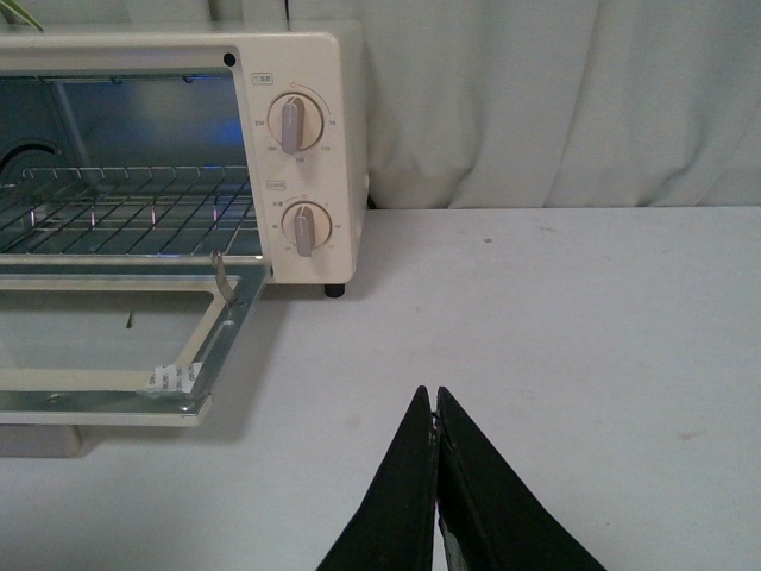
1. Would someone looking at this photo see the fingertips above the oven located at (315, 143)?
no
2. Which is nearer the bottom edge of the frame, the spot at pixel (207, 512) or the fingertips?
the spot at pixel (207, 512)
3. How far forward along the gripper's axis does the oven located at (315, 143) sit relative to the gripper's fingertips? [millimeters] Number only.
249
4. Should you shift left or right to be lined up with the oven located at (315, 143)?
left
